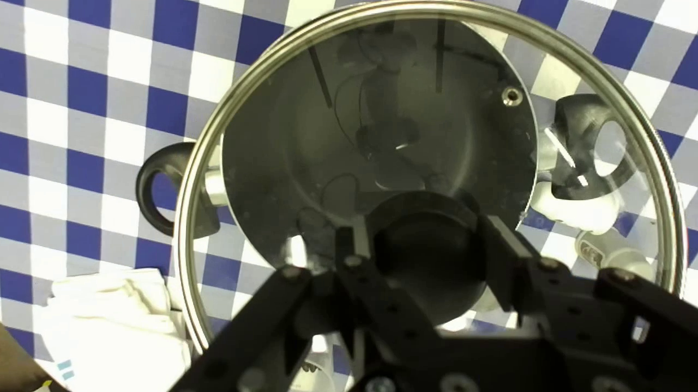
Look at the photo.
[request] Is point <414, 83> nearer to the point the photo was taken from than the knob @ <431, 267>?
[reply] no
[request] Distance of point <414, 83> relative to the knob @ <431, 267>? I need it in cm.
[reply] 10.0cm
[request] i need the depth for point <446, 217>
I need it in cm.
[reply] 15.6cm
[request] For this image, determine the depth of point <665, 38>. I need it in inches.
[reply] 14.3in
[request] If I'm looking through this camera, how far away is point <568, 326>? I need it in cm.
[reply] 9.1cm
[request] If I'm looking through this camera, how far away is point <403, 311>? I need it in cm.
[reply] 9.5cm
